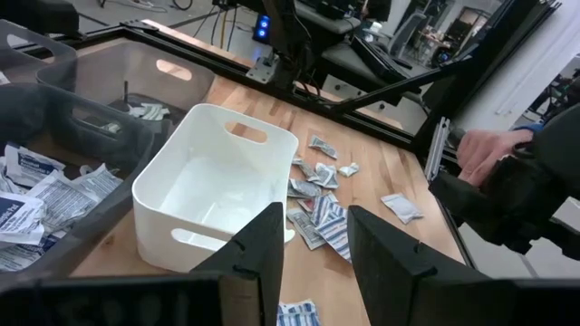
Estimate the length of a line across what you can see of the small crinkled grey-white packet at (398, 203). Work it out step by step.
True size ≈ 5.5 cm
Edges: (389, 194), (413, 218)
Apparent size = √((413 - 389)² + (218 - 194)²) = 34 px
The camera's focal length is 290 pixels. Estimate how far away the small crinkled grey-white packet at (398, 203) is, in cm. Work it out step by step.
Distance from the camera = focal length · true size / apparent size = 290 · 5.5 / 34 = 46.9 cm
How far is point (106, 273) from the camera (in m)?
0.247
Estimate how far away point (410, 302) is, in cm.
6.3
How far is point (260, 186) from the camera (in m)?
0.402
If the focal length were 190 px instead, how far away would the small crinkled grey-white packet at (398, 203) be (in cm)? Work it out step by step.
Distance from the camera = focal length · true size / apparent size = 190 · 5.5 / 34 = 30.7 cm
